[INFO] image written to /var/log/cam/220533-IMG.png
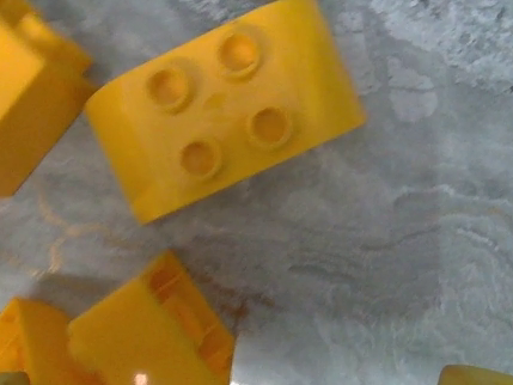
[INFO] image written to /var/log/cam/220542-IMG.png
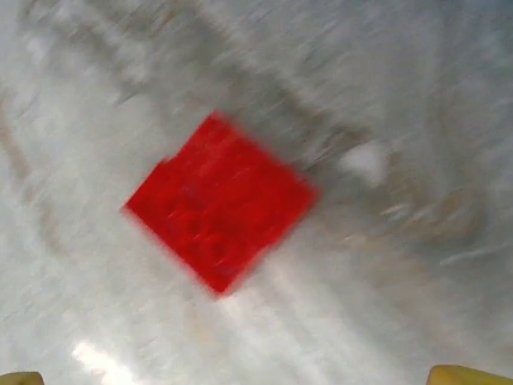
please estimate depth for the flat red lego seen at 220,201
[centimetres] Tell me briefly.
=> Close to 21.2 centimetres.
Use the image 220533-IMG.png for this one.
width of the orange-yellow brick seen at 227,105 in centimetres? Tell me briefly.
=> Just about 3.1 centimetres.
